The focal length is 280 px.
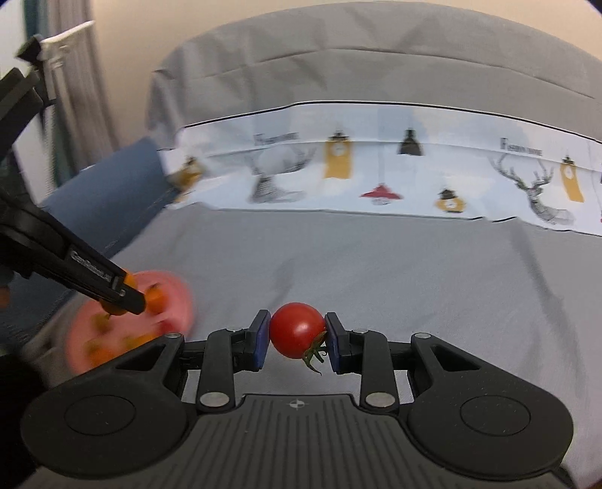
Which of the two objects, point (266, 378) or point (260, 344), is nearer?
point (260, 344)

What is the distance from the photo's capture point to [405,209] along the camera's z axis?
0.485 m

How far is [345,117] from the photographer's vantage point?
562 mm

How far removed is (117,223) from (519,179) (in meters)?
0.873

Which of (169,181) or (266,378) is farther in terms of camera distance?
(169,181)

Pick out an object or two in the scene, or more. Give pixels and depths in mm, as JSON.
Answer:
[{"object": "red cherry tomato", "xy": [297, 330], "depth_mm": 126}, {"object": "plate", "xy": [177, 301], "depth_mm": 347}]

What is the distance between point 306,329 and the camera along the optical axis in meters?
0.126

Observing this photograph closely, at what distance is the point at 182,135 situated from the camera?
0.607 m

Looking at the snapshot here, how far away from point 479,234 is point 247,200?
45.7 centimetres

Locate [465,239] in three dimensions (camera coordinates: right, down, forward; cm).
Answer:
(26.7, -2.1, 39.3)

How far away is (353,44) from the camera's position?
489mm

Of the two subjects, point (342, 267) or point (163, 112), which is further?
point (163, 112)

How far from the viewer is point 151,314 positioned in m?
0.342

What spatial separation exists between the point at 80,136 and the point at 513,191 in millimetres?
1250

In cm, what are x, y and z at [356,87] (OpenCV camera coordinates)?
(12.7, -35.8, 53.0)

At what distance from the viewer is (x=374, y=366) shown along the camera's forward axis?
72 millimetres

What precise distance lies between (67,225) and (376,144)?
0.646 m

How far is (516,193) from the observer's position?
1.527 ft
